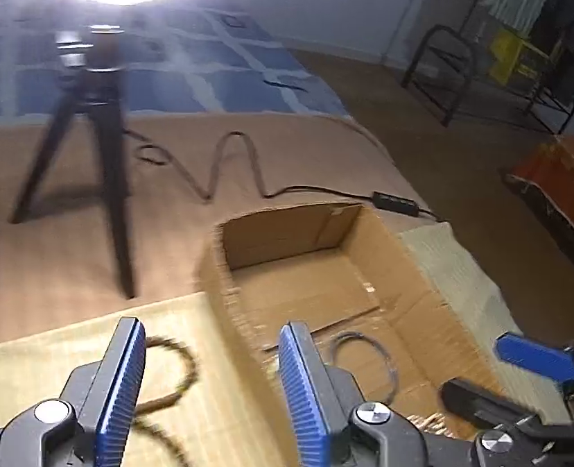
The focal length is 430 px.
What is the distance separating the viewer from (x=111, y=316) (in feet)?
0.952

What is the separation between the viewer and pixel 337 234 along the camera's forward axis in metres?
0.410

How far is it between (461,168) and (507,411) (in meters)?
1.528

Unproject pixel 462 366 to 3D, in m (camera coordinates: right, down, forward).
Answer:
(0.153, 0.111, 0.331)

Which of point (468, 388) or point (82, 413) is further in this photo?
point (468, 388)

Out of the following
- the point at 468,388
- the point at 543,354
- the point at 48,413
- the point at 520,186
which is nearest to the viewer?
the point at 48,413

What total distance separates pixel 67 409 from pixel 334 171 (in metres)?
0.499

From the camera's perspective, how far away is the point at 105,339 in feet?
0.910

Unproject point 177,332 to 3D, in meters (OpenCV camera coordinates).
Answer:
(-0.080, 0.074, 0.305)

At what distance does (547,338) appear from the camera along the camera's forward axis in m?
1.050

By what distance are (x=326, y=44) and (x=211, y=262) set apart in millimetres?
1824

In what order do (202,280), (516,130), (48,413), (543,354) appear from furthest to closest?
1. (516,130)
2. (202,280)
3. (543,354)
4. (48,413)

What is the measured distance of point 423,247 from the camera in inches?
19.26

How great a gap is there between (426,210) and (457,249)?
0.068 m

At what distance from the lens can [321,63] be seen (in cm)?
179.5

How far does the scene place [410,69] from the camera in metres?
1.876

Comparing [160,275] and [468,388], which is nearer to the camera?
[468,388]

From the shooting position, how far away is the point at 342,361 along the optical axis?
1.109 feet

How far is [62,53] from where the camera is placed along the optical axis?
20.8 centimetres

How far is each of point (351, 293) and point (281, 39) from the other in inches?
64.06

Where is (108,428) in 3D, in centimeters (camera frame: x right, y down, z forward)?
(-3.4, 3.9, 7.3)

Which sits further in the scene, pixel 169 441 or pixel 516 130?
pixel 516 130
